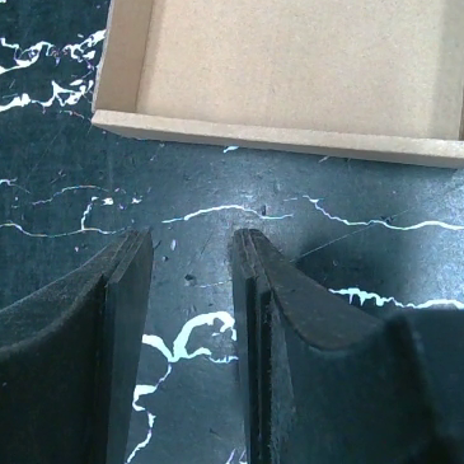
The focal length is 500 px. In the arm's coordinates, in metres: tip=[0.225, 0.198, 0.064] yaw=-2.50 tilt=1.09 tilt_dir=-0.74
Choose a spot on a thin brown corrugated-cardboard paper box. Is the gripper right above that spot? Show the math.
Thin brown corrugated-cardboard paper box: pixel (398, 19)
Spot straight below the gripper: (233, 248)
Error right in the image ≈ 0.065 m
Error up in the image ≈ 0.082 m
Image right, in the arm's axes = (cos(yaw), sin(yaw)) = (cos(-2.50), sin(-2.50)) = (-0.801, -0.598)
Image up, in the arm's axes = (-sin(yaw), cos(yaw)) = (0.598, -0.801)
Move = error right · image right + error up · image up = 0.065 · (-0.801, -0.598) + 0.082 · (0.598, -0.801) = (-0.003, -0.105) m
Target = tip + move = (0.225, 0.198) + (-0.003, -0.105) = (0.222, 0.093) m
Distance to move = √((-0.003)² + (-0.105)²) = 0.105 m
Lined up (within 0.02 m)? 0.105 ≥ 0.02, so no
